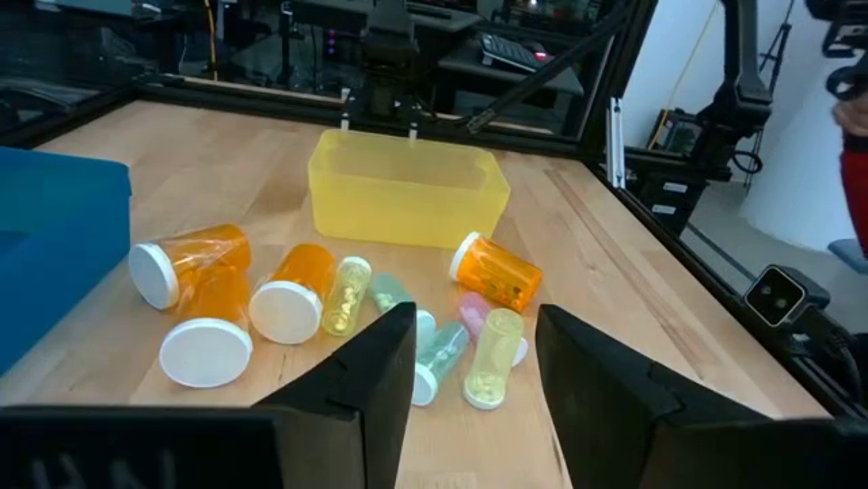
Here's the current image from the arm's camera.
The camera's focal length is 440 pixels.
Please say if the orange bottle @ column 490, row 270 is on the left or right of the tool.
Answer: right
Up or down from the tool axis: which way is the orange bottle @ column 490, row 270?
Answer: down
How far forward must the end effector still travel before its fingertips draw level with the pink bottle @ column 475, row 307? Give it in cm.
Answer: around 21 centimeters
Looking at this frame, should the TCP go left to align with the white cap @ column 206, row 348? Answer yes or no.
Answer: yes
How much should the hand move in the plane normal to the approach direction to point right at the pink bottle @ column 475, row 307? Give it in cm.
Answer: right by 2 centimeters, down by 11 centimeters
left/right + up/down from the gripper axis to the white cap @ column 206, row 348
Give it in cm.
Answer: left by 14 centimeters, down by 8 centimeters
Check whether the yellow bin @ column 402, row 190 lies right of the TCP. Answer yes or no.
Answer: no
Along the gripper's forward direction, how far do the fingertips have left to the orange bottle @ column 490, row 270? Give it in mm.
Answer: around 238 millimeters
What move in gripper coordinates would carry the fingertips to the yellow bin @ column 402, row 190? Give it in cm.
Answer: left by 4 centimeters, down by 3 centimeters, forward by 28 centimeters
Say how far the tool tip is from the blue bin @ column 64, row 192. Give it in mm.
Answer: around 372 millimeters
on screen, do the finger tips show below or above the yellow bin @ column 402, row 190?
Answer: below
